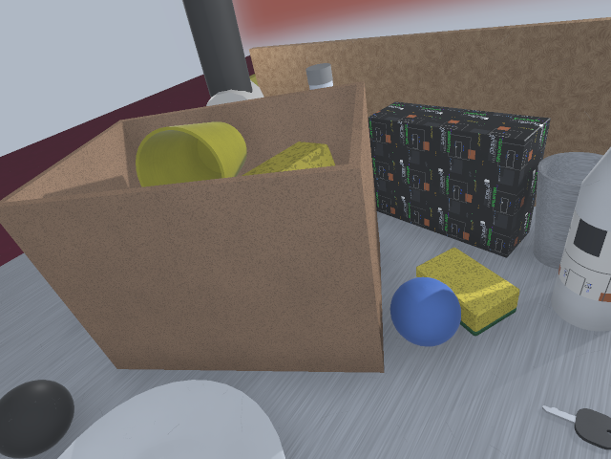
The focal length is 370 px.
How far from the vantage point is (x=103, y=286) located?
0.34m

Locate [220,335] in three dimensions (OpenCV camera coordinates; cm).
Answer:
(-8.3, 10.2, 36.0)

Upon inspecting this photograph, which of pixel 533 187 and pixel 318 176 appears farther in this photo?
pixel 533 187

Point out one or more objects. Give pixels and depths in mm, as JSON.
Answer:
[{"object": "sponge", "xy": [473, 289], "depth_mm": 379}, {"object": "cup", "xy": [190, 154], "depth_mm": 418}, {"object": "ball", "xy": [425, 312], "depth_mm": 336}]

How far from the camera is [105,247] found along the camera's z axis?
0.31 m

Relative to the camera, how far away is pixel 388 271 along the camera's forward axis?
471 mm

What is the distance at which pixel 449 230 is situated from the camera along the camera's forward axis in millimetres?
494

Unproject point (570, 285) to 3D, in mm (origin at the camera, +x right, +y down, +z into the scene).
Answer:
(246, 52, 346)

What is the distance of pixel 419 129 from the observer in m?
0.45

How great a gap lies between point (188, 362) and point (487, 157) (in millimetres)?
390

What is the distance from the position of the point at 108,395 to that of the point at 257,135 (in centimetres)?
33.0

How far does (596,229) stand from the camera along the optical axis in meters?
0.30

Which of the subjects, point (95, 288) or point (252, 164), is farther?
point (252, 164)

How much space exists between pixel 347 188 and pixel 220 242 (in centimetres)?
11.0

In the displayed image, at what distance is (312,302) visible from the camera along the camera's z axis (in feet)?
1.03

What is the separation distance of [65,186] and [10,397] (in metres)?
0.20

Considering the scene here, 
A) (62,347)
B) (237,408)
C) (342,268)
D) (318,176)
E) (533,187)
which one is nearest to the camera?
(318,176)

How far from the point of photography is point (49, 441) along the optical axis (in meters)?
0.34
